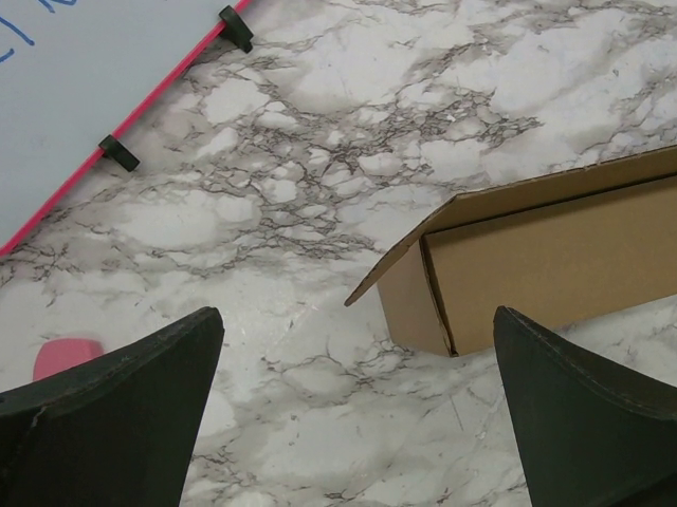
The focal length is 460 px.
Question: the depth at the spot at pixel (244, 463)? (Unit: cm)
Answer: Estimated at 36.6 cm.

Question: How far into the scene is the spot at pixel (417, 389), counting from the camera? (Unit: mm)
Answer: The depth is 379 mm.

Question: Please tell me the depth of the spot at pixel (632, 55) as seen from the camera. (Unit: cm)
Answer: 44.8 cm or so.

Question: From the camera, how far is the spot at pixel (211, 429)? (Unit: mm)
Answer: Maybe 371 mm.

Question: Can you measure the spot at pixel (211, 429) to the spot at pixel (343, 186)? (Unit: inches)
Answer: roughly 9.1 in

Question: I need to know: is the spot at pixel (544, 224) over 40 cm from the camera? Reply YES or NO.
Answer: NO

